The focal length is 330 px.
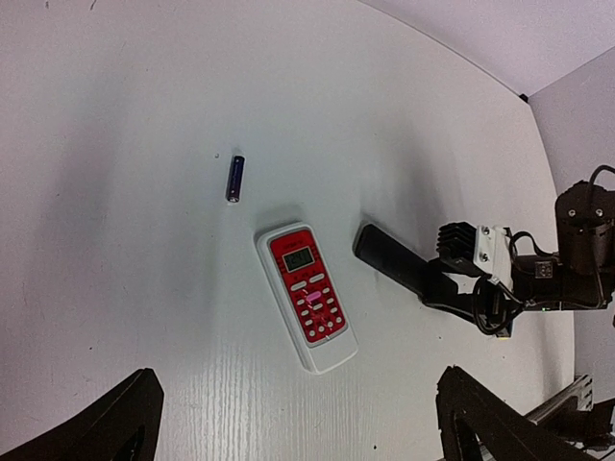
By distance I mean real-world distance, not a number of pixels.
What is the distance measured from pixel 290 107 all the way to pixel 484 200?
33.4 cm

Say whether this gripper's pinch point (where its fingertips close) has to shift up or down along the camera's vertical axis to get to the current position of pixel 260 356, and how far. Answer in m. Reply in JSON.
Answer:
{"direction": "down", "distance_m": 0.060}

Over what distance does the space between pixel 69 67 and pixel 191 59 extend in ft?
0.44

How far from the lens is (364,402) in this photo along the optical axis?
0.29 m

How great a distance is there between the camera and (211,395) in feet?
0.78

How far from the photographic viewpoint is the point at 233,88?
322mm

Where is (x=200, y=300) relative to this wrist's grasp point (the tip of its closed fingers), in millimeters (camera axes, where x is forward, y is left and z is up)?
(163, 80, -9)

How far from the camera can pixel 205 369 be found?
0.24 meters

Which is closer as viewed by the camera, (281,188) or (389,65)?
(281,188)

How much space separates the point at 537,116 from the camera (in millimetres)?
707

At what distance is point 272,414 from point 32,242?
25.1 cm

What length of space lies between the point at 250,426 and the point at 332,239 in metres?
0.19

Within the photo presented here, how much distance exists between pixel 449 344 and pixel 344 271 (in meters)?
0.17

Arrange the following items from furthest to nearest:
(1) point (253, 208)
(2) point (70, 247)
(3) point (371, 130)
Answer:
(3) point (371, 130) > (1) point (253, 208) > (2) point (70, 247)

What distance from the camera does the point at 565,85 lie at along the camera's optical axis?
618 mm

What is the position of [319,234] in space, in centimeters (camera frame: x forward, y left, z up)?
(31.7, -2.0, -1.0)

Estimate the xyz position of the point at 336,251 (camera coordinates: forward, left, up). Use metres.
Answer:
(0.321, -0.037, -0.026)

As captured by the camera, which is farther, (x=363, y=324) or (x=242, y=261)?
(x=363, y=324)

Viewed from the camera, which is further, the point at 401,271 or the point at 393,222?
the point at 393,222

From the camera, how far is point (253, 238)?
0.29m

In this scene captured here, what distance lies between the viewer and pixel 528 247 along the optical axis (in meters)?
0.49

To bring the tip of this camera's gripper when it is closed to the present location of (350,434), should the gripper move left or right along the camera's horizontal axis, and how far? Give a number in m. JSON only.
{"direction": "right", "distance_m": 0.051}

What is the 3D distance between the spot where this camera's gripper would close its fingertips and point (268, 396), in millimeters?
191

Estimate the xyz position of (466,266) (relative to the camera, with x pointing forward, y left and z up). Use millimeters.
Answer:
(245, -139, -35)

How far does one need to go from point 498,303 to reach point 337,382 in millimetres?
171

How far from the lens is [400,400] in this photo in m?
0.31

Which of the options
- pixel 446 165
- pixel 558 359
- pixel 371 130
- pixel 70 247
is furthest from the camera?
pixel 558 359
